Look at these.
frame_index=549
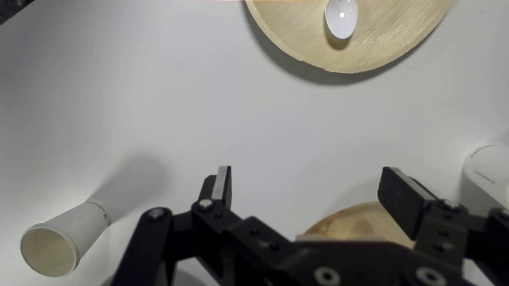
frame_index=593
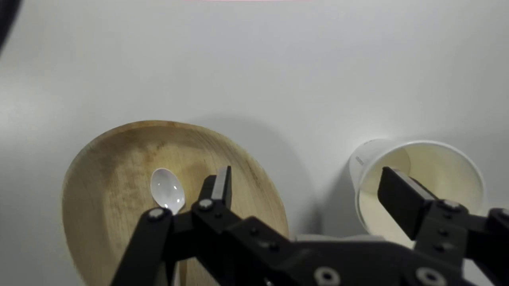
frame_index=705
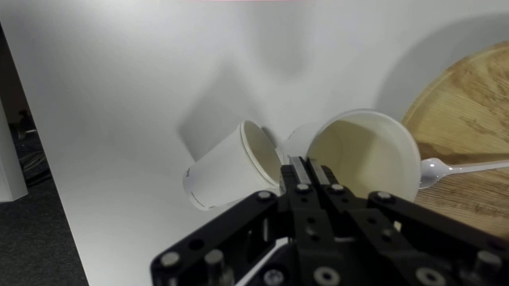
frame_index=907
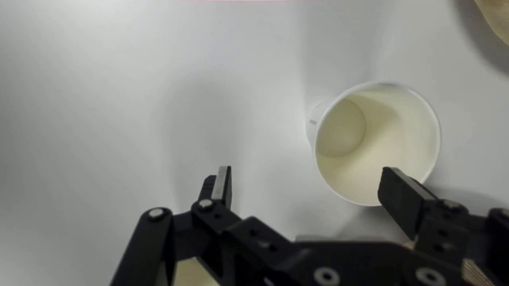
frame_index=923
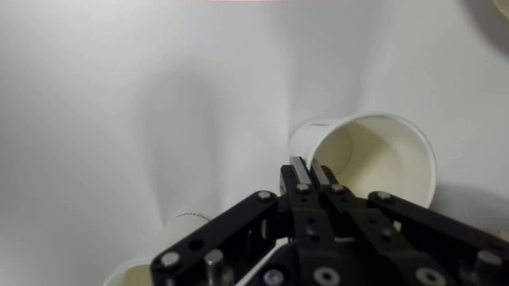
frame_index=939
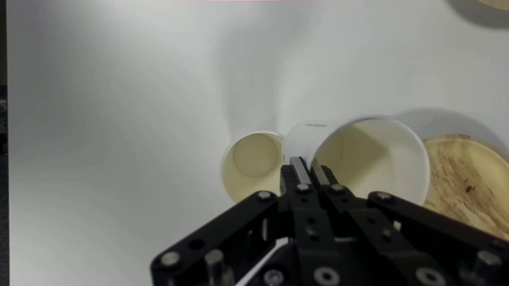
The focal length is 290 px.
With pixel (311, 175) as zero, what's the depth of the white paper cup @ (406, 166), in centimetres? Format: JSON {"estimate_cm": 4.4}
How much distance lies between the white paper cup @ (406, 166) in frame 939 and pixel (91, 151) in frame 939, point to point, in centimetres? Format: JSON {"estimate_cm": 33.0}
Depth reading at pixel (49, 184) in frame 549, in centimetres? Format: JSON {"estimate_cm": 44.8}
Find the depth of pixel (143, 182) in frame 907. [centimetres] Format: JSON {"estimate_cm": 28.2}
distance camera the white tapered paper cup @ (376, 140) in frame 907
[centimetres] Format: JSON {"estimate_cm": 25.8}
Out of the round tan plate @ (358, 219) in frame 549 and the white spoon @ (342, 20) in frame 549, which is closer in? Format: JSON {"estimate": "white spoon"}
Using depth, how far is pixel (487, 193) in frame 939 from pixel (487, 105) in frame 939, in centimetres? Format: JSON {"estimate_cm": 11.6}
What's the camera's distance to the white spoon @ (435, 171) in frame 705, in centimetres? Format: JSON {"estimate_cm": 32.7}
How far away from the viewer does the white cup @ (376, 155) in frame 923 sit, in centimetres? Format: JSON {"estimate_cm": 21.3}
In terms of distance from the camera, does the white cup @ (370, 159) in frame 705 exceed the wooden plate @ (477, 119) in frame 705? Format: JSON {"estimate": false}
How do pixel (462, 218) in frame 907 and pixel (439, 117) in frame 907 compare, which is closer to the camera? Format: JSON {"estimate": "pixel (462, 218) in frame 907"}
